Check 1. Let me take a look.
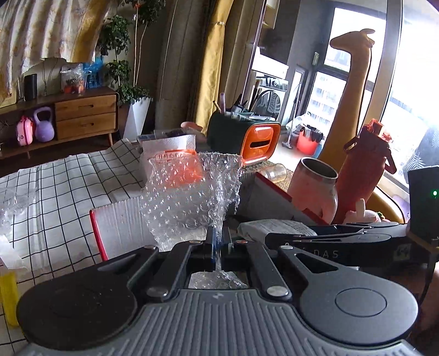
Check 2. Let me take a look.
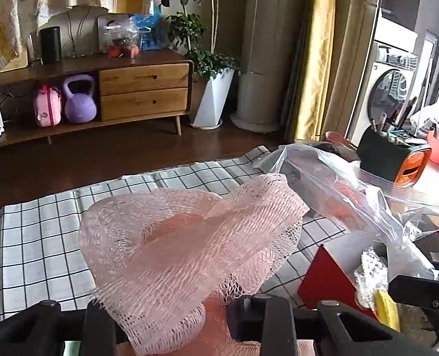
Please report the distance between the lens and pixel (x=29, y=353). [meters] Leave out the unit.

0.05

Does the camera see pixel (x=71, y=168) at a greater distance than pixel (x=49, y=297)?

yes

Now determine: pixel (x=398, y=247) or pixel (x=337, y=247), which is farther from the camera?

pixel (x=337, y=247)

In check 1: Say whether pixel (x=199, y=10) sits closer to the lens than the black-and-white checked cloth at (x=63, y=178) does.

no

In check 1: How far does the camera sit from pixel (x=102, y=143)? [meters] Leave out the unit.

1.47

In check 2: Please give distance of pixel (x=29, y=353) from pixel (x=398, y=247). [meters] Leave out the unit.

0.20

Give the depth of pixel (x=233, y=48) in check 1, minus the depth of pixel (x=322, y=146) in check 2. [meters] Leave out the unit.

0.63

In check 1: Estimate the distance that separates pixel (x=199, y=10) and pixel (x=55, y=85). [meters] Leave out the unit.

1.30

